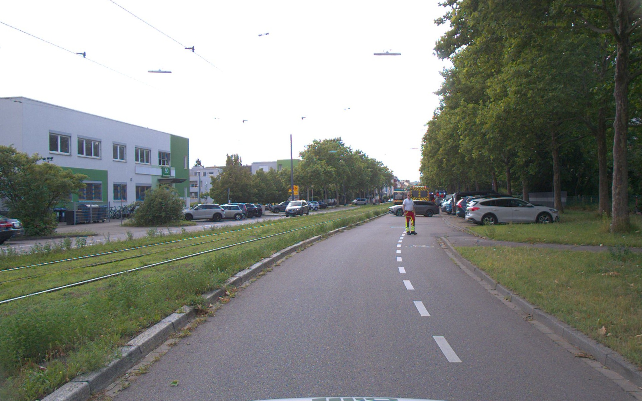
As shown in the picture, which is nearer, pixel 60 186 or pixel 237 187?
pixel 60 186

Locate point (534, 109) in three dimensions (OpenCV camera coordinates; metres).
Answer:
(10.93, -4.42, 28.39)

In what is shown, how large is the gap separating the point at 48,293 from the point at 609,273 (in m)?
9.68

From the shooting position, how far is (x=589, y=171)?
50431 millimetres

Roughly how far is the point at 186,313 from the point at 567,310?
473 cm

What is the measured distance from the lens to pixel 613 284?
8100 mm

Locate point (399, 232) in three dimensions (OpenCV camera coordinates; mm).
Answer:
(3282, 1525, 24360)

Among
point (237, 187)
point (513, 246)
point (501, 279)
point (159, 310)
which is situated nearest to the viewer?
point (159, 310)

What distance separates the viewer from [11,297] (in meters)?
8.95

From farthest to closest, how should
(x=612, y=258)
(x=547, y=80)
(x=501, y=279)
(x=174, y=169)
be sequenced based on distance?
(x=174, y=169) > (x=547, y=80) > (x=612, y=258) > (x=501, y=279)

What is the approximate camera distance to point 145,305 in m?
6.65

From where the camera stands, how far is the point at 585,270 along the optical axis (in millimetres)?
9550

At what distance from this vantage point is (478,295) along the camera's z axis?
833 centimetres

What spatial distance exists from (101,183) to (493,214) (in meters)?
37.6

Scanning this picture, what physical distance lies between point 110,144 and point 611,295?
51718mm

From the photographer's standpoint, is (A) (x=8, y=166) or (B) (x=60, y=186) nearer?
(A) (x=8, y=166)

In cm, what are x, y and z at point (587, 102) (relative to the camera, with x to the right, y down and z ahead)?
(1478, -508, 3049)

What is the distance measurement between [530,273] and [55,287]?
8.59 m

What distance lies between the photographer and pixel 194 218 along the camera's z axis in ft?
158

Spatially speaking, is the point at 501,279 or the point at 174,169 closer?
the point at 501,279

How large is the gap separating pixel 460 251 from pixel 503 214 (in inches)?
588

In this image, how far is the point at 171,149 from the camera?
2551 inches

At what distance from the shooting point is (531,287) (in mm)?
7967
